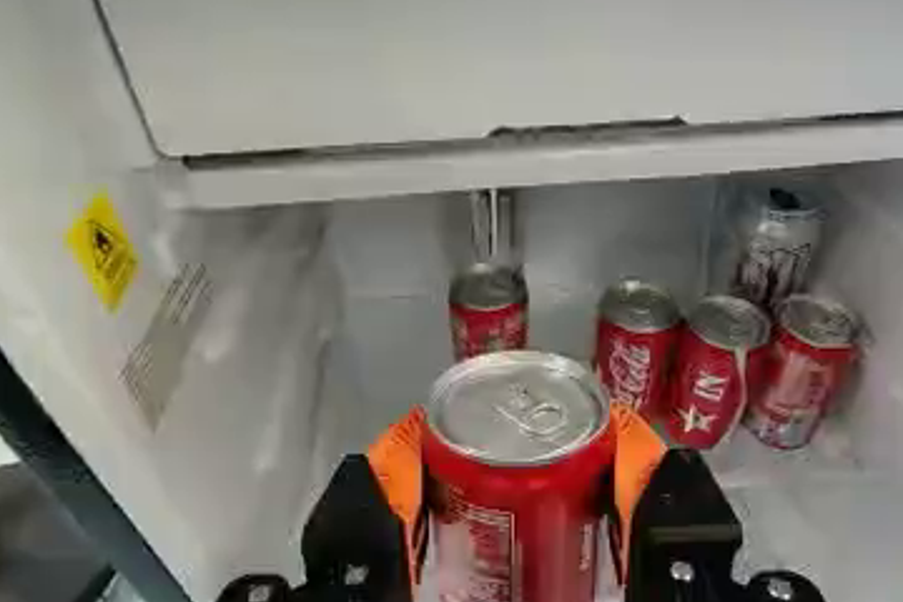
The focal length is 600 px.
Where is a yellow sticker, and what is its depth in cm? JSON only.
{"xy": [104, 252], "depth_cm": 20.1}
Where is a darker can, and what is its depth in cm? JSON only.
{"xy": [778, 247], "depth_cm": 40.6}
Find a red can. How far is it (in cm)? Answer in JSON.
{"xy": [520, 568], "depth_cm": 14.6}
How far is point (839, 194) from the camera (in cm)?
41.2
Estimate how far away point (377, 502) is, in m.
0.138
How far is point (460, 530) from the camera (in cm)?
14.6
